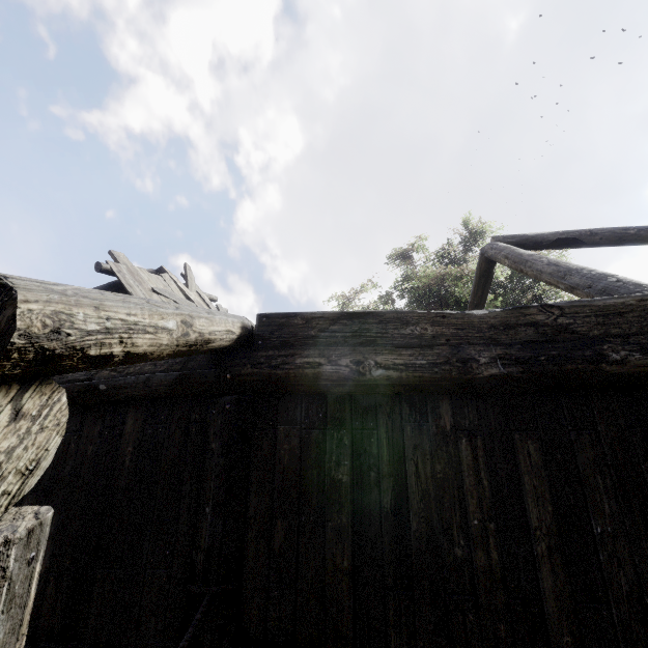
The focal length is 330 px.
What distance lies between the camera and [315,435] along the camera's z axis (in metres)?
3.13

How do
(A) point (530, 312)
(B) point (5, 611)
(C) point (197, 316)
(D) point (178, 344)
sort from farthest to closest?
(A) point (530, 312) → (C) point (197, 316) → (D) point (178, 344) → (B) point (5, 611)

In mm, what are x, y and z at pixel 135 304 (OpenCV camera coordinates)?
(-1045, -107, 1845)

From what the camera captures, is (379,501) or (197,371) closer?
(379,501)

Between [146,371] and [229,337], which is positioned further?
[146,371]

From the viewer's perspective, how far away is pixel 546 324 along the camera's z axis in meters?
3.13

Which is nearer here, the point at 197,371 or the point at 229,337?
the point at 229,337

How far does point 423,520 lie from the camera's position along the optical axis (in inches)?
110

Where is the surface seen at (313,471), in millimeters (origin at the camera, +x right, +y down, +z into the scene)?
(-96, 1354, 3034)

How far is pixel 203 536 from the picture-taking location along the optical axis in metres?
2.91

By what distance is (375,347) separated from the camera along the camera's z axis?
10.8ft

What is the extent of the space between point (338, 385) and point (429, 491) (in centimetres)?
121

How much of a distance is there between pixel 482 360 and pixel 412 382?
674mm

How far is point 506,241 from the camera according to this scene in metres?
8.25

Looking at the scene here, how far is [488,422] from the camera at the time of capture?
118 inches

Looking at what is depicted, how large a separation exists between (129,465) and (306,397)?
6.07ft

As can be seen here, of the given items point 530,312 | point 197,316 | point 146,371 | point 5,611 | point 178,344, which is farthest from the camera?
point 146,371

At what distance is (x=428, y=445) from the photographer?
2.99 meters

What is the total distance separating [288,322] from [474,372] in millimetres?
1855

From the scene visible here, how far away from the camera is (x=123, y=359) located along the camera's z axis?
1.82 metres

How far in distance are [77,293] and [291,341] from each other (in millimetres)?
2078

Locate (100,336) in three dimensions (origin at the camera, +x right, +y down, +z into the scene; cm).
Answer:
(-103, 6, 153)

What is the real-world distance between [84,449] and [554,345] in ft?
15.4
